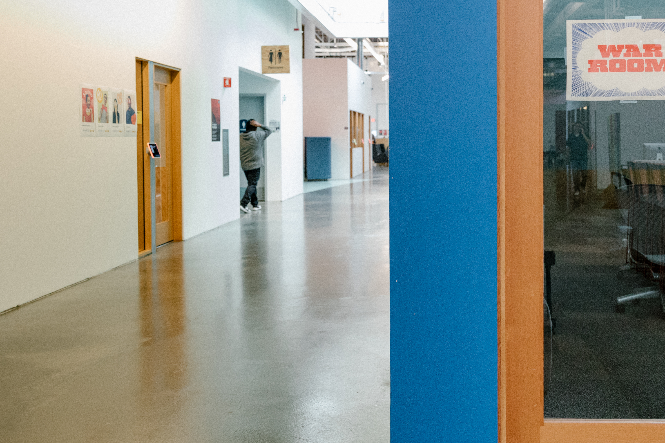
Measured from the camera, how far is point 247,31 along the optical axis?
1051cm

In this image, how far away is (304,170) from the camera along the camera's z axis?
1911 cm

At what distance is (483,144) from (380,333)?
95.1 inches

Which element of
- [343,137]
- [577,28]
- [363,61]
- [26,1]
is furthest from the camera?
[363,61]

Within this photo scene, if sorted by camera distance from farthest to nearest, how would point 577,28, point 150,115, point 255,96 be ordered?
point 255,96
point 150,115
point 577,28

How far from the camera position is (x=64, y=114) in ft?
18.9

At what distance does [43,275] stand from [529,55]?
4718 mm

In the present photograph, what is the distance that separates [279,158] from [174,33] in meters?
5.17

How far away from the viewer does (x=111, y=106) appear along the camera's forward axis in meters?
6.54

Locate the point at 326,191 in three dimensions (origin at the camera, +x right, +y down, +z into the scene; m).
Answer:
(-0.11, -0.75, 15.50)

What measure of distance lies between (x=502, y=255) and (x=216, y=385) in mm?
1989

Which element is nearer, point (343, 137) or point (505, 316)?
point (505, 316)

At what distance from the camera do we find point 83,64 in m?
6.03

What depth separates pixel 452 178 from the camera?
82.6 inches

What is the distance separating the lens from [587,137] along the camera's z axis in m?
2.12

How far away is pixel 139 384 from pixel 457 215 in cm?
225

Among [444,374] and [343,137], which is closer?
[444,374]

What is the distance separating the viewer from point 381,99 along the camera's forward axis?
2952 cm

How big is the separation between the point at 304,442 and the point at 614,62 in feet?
6.66

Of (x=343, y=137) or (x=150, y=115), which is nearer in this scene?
(x=150, y=115)

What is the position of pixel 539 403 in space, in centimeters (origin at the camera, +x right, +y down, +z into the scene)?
(74, 65, 223)

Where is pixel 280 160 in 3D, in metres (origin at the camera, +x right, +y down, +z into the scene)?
(-1.01, -1.25, 12.84)

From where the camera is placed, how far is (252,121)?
35.7 ft
